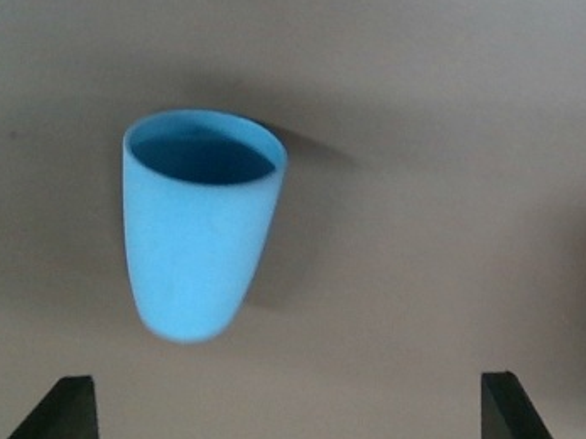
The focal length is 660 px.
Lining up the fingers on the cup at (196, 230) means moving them 5.0 centimetres left and 0.6 centimetres up.
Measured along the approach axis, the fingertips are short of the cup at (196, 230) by 13.6 centimetres.
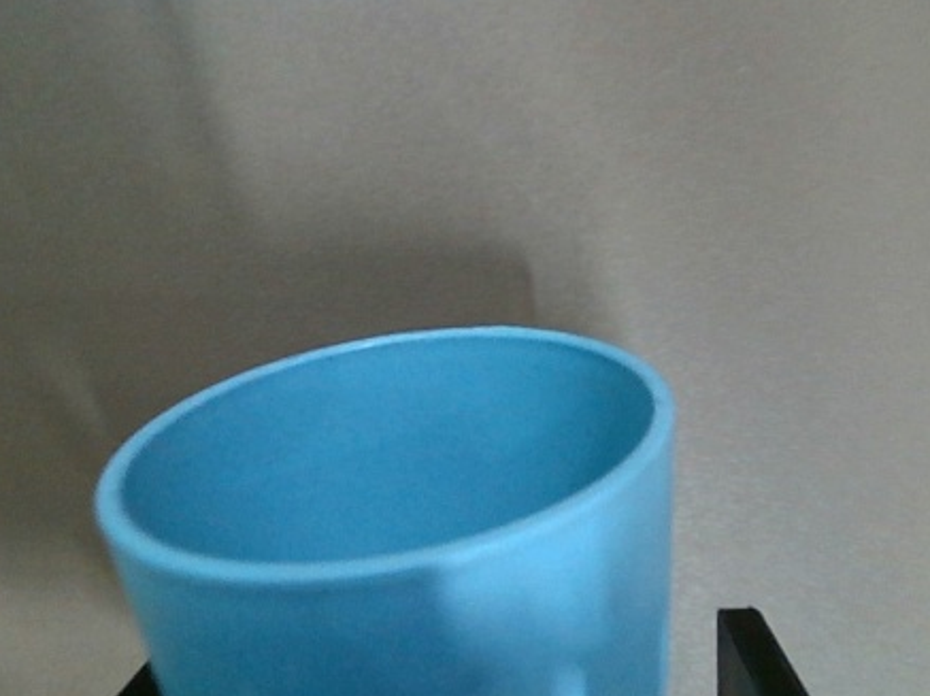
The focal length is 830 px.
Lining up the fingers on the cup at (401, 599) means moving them 0.4 centimetres left and 3.7 centimetres up.
